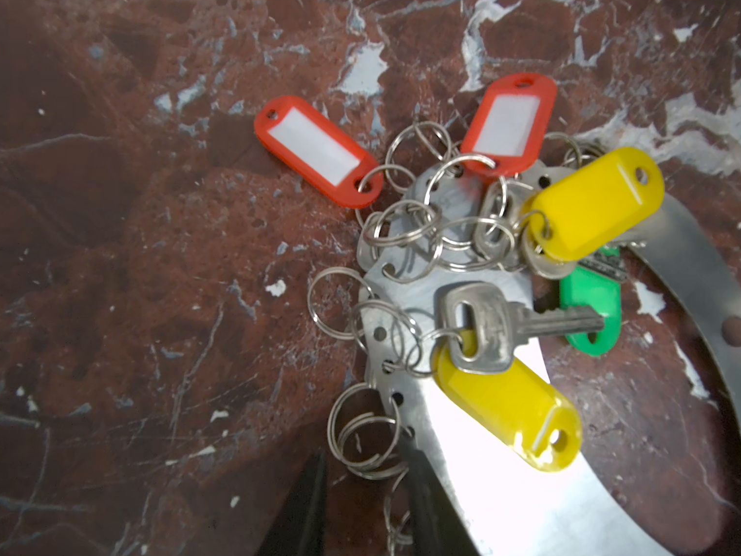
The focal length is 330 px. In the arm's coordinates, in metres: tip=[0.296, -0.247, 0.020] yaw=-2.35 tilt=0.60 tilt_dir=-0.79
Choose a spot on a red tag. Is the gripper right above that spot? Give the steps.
Red tag: pixel (295, 132)
Where the gripper would land: (364, 459)
Gap right in the picture ≈ -0.022 m
Gap up in the picture ≈ 0.099 m
Picture right, in the arm's axes = (cos(yaw), sin(yaw)) = (cos(-2.35), sin(-2.35)) = (-0.703, -0.711)
Picture up, in the arm's axes = (-sin(yaw), cos(yaw)) = (0.711, -0.703)
Move = gap right × picture right + gap up × picture up = -0.022 × (-0.703, -0.711) + 0.099 × (0.711, -0.703) = (0.086, -0.054) m
Target = tip + move = (0.296, -0.247) + (0.086, -0.054) = (0.382, -0.301) m
Distance to move = √(0.086² + (-0.054)²) = 0.102 m
Lined up (within 0.02 m)? 0.102 ≥ 0.02, so no
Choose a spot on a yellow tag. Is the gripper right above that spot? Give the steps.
Yellow tag: pixel (610, 195)
Where the gripper would land: (364, 459)
Gap right in the picture ≈ 0.075 m
Gap up in the picture ≈ 0.076 m
Picture right, in the arm's axes = (cos(yaw), sin(yaw)) = (cos(-2.35), sin(-2.35)) = (-0.703, -0.711)
Picture up, in the arm's axes = (-sin(yaw), cos(yaw)) = (0.711, -0.703)
Move = gap right × picture right + gap up × picture up = 0.075 × (-0.703, -0.711) + 0.076 × (0.711, -0.703) = (0.001, -0.107) m
Target = tip + move = (0.296, -0.247) + (0.001, -0.107) = (0.297, -0.354) m
Distance to move = √(0.001² + (-0.107)²) = 0.107 m
Lined up (within 0.02 m)? 0.107 ≥ 0.02, so no
